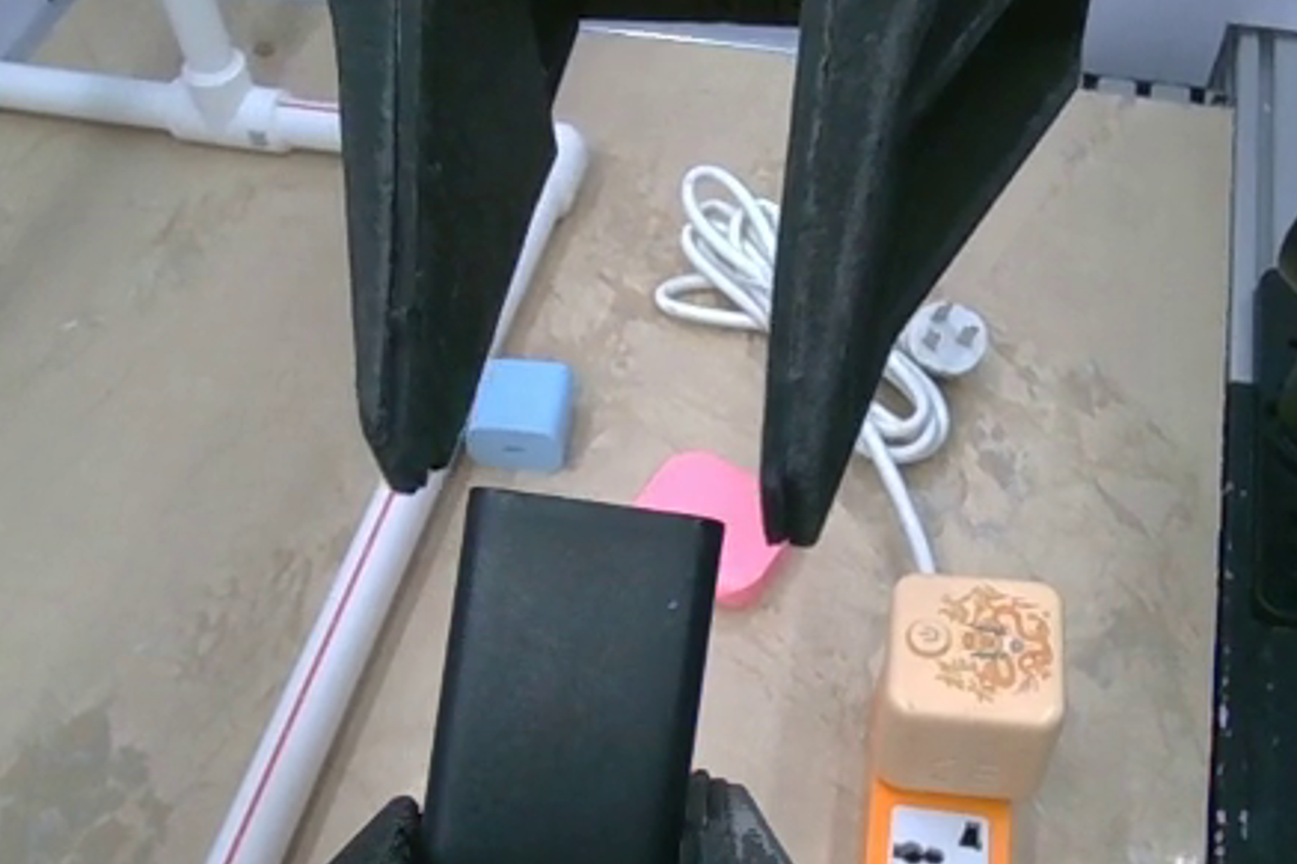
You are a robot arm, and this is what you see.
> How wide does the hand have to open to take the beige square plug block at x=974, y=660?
Around 2.3 in across.
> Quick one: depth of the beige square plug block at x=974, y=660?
Looks like 16.2 in.
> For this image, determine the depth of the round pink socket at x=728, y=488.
About 21.6 in.
